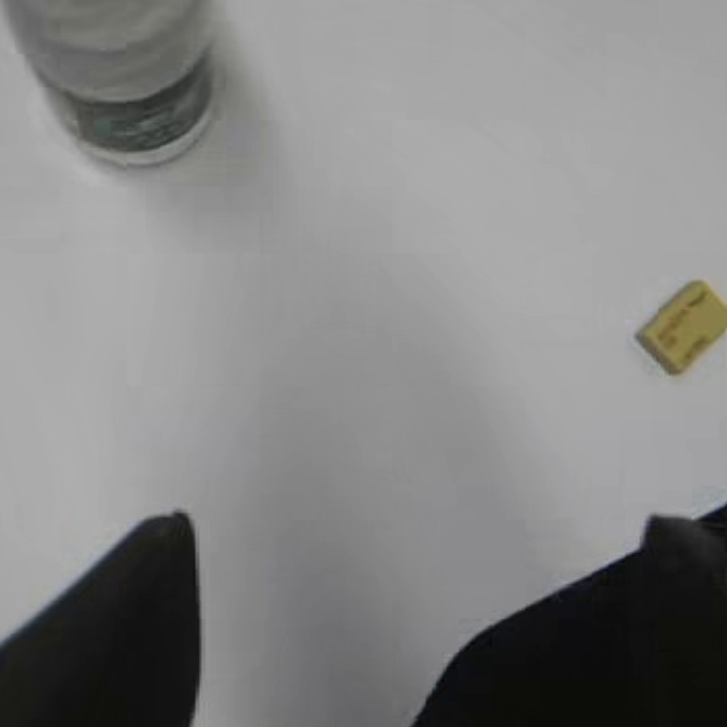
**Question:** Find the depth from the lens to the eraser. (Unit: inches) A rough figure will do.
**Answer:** 15 inches.

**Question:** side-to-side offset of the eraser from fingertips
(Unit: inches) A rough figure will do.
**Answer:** Right by 4 inches.

